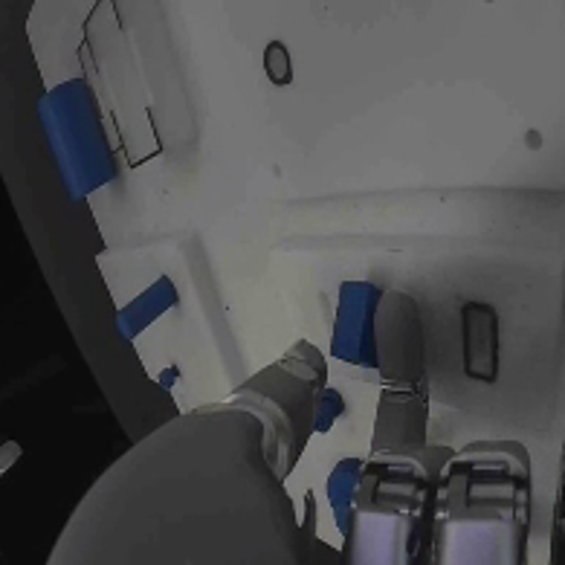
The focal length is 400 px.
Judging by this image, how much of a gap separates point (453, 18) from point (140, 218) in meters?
0.229

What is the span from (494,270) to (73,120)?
24.6cm

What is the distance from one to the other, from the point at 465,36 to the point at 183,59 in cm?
13.0

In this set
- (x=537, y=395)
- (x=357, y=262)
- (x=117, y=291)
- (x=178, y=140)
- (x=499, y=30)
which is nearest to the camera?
(x=499, y=30)

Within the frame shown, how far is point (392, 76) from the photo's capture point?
0.108 meters

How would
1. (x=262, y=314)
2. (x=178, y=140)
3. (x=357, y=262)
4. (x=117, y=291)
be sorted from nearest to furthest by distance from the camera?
(x=357, y=262)
(x=178, y=140)
(x=262, y=314)
(x=117, y=291)

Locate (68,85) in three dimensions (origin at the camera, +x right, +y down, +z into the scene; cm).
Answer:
(-13.6, -10.7, 22.9)

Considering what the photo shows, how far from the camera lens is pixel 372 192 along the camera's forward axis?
13.7 centimetres

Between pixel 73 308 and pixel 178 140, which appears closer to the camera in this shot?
pixel 178 140

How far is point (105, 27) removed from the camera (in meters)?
0.175

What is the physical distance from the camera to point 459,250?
0.376ft

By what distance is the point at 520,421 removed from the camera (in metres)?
0.116

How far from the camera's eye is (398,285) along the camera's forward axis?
0.441 feet

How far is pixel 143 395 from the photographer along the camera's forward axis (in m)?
0.486

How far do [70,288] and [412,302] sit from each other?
53.4 cm

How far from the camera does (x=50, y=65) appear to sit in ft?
0.898

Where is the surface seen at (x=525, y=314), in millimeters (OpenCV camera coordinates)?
(72, 4, 103)

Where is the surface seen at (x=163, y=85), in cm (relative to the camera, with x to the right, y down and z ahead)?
(-5.5, -7.6, 17.8)

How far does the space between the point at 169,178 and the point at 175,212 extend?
0.018 m

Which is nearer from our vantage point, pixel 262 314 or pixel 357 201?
pixel 357 201

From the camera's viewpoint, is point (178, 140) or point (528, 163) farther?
point (178, 140)

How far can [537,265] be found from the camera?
0.096 metres

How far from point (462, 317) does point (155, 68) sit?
157mm
